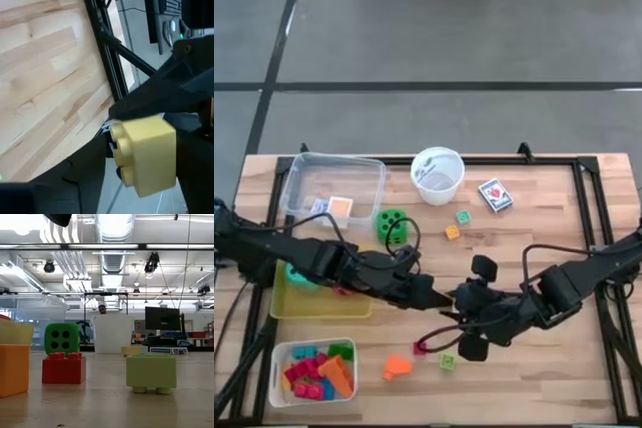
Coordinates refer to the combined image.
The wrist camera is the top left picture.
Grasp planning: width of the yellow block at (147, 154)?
~2.7 cm

